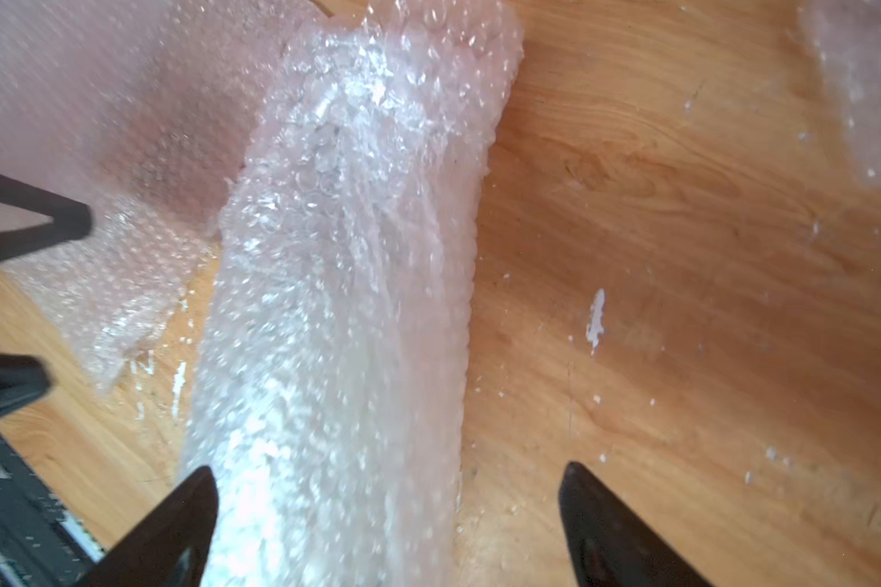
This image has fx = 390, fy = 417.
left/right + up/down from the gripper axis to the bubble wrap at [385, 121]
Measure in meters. 0.004 m left, then 0.068 m up
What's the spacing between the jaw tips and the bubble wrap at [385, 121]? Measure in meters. 0.117 m
